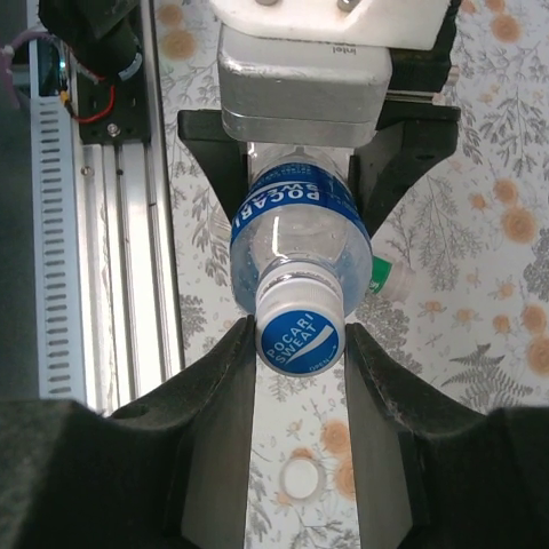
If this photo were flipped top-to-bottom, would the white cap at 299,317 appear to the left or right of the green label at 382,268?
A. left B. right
A
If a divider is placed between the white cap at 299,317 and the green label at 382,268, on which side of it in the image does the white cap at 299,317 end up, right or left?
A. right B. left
B
